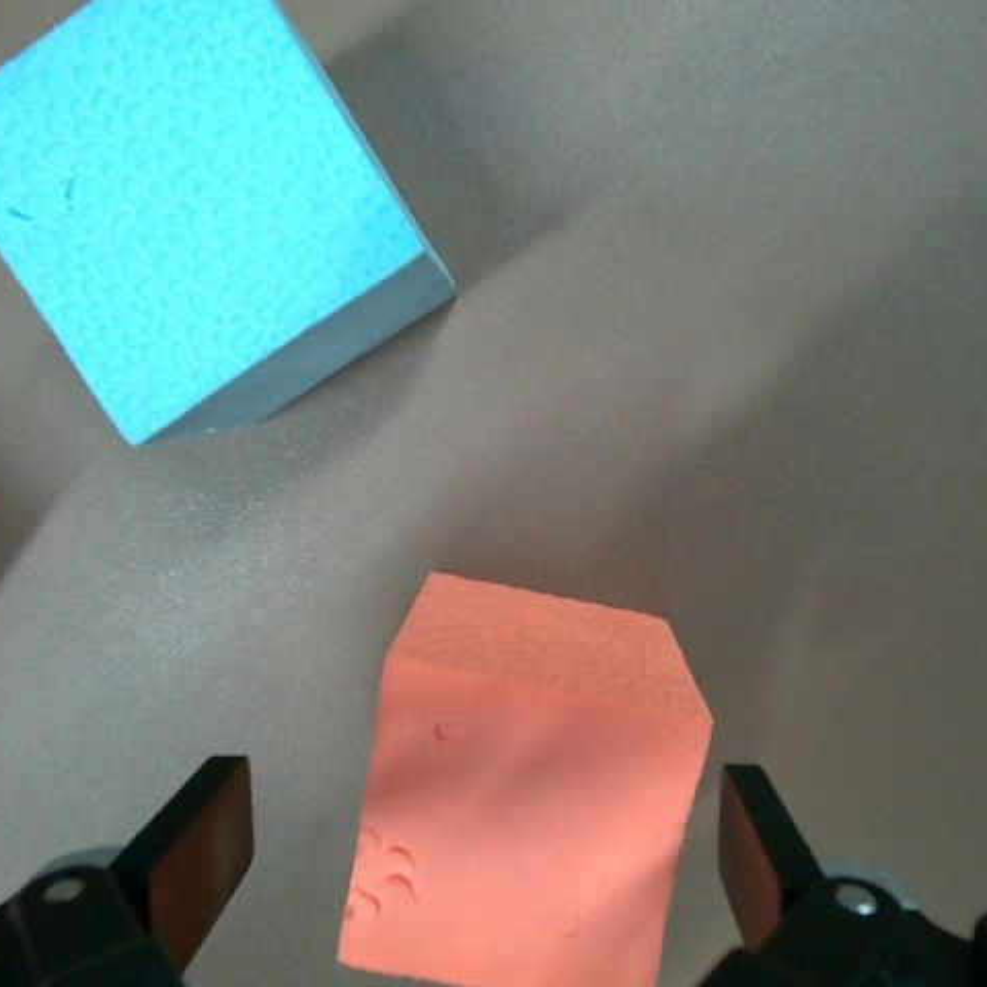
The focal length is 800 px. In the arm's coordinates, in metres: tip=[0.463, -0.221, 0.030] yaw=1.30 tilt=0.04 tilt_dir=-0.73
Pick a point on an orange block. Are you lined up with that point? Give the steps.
Orange block: pixel (531, 802)
Where the gripper would land: (486, 803)
Offset right in the picture ≈ 0.010 m
Offset up in the picture ≈ 0.011 m
Picture right, in the arm's axes = (cos(yaw), sin(yaw)) = (cos(1.30), sin(1.30)) = (0.267, 0.964)
Picture up, in the arm's axes = (-sin(yaw), cos(yaw)) = (-0.964, 0.267)
Move = offset right × picture right + offset up × picture up = 0.010 × (0.267, 0.964) + 0.011 × (-0.964, 0.267) = (-0.008, 0.013) m
New position = tip + move = (0.463, -0.221) + (-0.008, 0.013) = (0.455, -0.208) m
Distance to move = √((-0.008)² + 0.013²) = 0.015 m
Lined up (within 0.02 m)? 0.015 < 0.02, so yes
